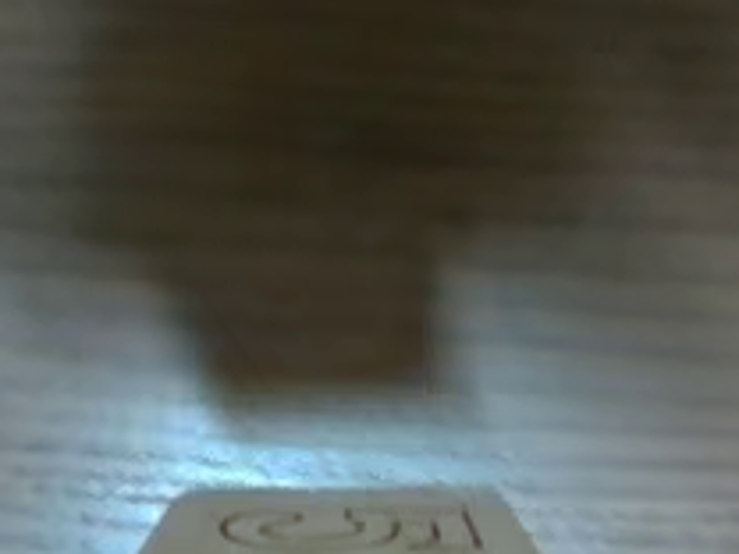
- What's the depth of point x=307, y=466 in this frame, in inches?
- It's roughly 5.3 in from the lens.
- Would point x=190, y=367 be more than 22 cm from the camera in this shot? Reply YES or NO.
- NO.
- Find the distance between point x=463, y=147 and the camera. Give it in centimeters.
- 12.8 cm or so.
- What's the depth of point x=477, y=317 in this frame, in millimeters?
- 132 mm from the camera.
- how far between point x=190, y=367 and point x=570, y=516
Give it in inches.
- The distance is about 1.9 in.
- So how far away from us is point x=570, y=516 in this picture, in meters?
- 0.138 m, roughly.
